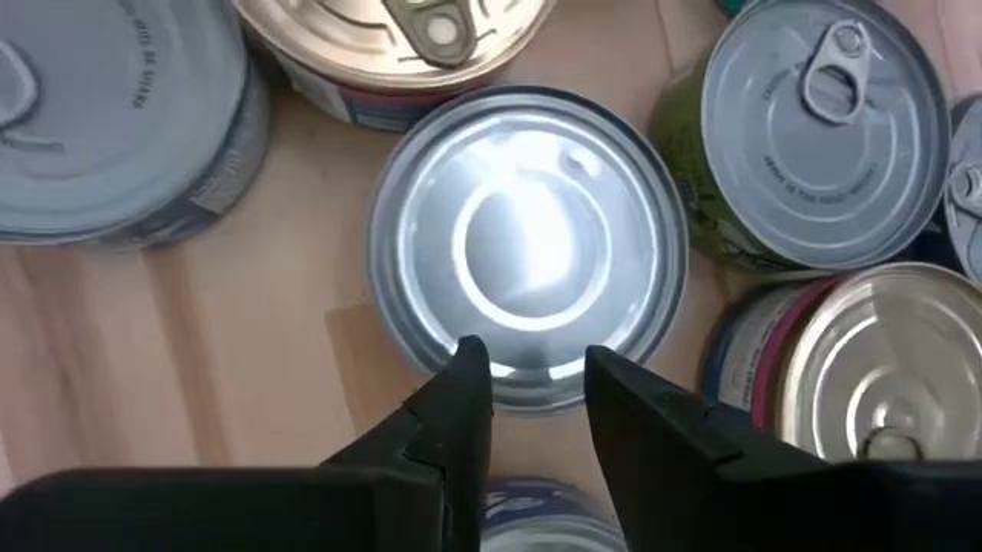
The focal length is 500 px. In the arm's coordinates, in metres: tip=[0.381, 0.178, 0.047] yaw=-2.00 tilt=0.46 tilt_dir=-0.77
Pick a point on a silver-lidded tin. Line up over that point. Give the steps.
Silver-lidded tin: pixel (528, 244)
Where the gripper would land: (528, 359)
Error right in the image: about 0.000 m
Error up in the image: about 0.029 m
Image right, in the arm's axes = (cos(yaw), sin(yaw)) = (cos(-2.00), sin(-2.00)) = (-0.416, -0.909)
Image up, in the arm's axes = (-sin(yaw), cos(yaw)) = (0.909, -0.416)
Move = error right * image right + error up * image up = 0.000 * (-0.416, -0.909) + 0.029 * (0.909, -0.416) = (0.026, -0.012) m
New position = tip + move = (0.381, 0.178) + (0.026, -0.012) = (0.407, 0.166) m
Length of the move = sqrt(0.026^2 + (-0.012)^2) = 0.029 m
Lined up already (within 0.02 m)? 0.029 >= 0.02, so no
